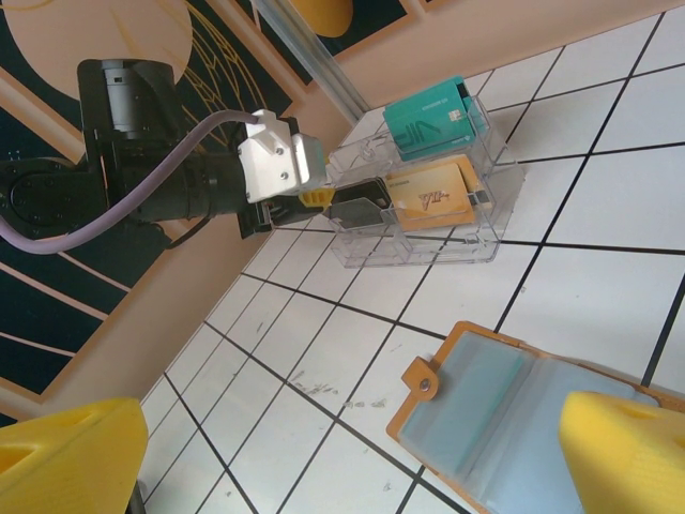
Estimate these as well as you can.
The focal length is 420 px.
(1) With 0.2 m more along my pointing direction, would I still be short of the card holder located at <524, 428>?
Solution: No.
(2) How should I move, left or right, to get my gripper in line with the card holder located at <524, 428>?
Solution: Right.
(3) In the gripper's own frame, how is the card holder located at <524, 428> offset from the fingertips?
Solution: Right 0.104 m, down 0.124 m, forward 0.108 m.
